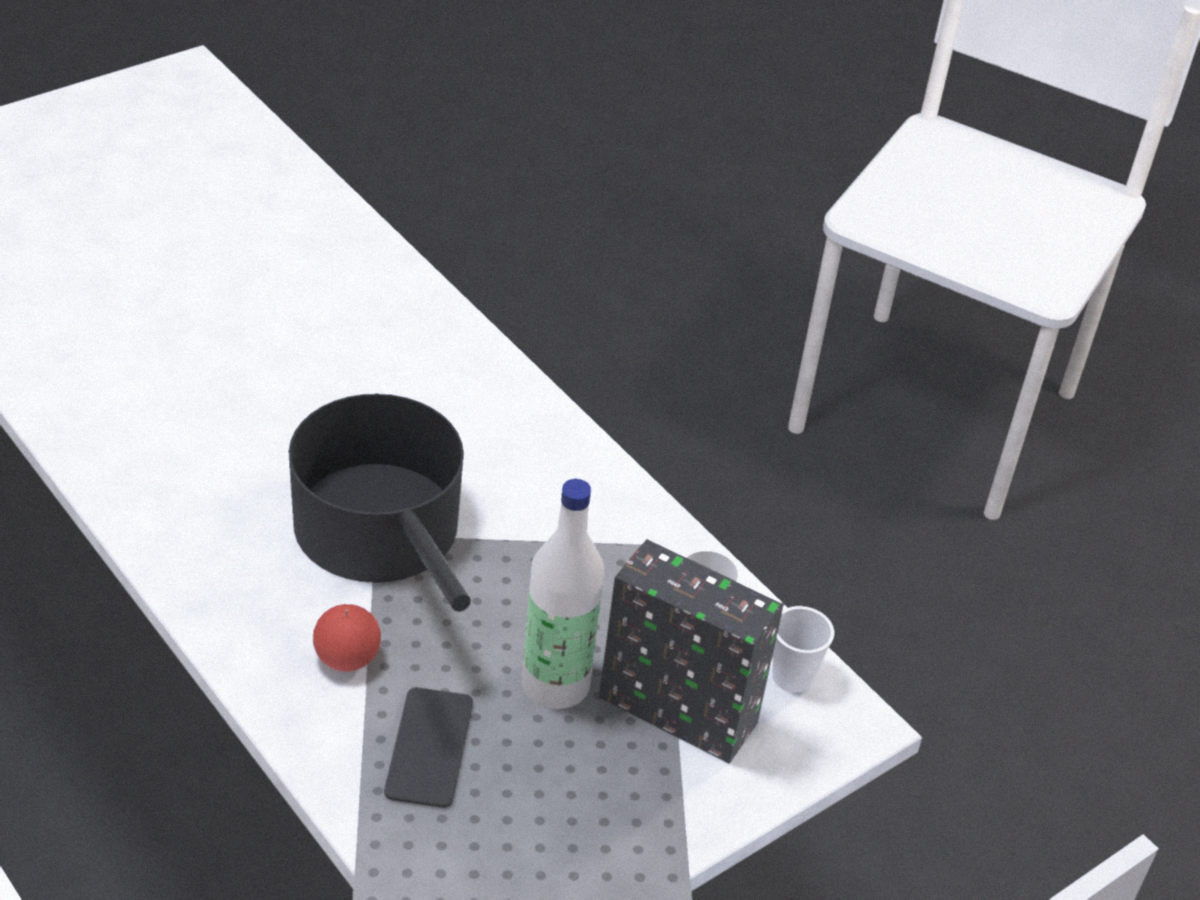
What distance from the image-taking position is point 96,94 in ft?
9.671

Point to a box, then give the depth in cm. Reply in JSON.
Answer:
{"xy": [688, 649], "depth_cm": 207.3}

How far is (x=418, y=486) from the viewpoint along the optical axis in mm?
2409

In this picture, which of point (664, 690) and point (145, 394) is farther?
point (145, 394)

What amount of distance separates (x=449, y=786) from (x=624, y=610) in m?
0.259

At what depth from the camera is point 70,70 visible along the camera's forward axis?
13.820 feet

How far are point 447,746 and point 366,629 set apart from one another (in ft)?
0.510

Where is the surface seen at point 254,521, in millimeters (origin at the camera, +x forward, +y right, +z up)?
(2350, -405, -84)

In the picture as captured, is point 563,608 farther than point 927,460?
No

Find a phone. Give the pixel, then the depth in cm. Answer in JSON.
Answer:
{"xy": [429, 747], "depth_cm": 212.2}

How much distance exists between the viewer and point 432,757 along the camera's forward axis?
2113 mm

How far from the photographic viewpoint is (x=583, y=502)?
6.564 ft

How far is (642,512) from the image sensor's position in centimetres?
241.6

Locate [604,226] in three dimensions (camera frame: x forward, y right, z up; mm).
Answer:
(3978, 9, 444)

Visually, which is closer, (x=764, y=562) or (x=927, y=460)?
(x=764, y=562)

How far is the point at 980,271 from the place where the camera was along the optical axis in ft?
10.553

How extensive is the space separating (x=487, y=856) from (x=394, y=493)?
526mm

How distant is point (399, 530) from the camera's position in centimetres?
224.2
